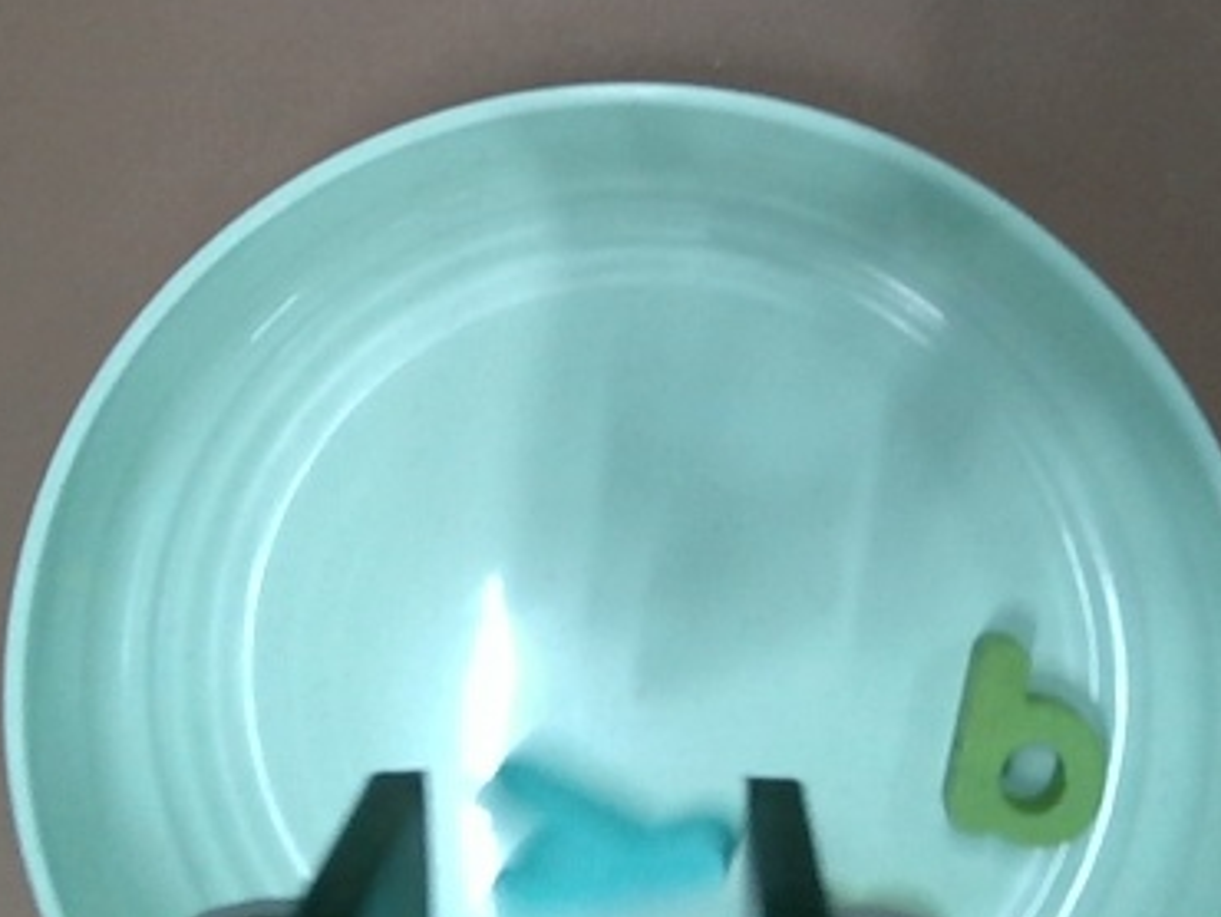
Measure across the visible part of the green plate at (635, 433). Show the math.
True size ≈ 19.3 cm
Edge pixels: (16, 802), (1216, 450)
Size in the image = √((1216 − 16)² + (802 − 450)²) = 1251 px
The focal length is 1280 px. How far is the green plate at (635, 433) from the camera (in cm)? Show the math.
Depth = focal length × true size / size in the image = 1280 × 19.3 / 1251 = 19.7 cm
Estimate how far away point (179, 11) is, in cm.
21.9
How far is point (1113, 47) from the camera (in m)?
0.207
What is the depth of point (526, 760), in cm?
21.7
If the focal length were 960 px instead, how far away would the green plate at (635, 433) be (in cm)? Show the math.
Depth = focal length × true size / size in the image = 960 × 19.3 / 1251 = 14.8 cm
